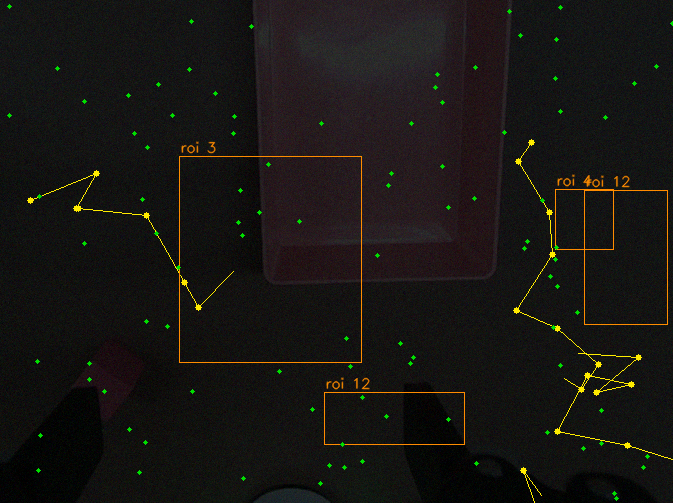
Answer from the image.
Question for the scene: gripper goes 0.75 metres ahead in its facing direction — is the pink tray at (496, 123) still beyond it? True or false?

false

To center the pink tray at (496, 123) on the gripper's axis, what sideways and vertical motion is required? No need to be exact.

right 0.22 metres, then up 0.10 metres

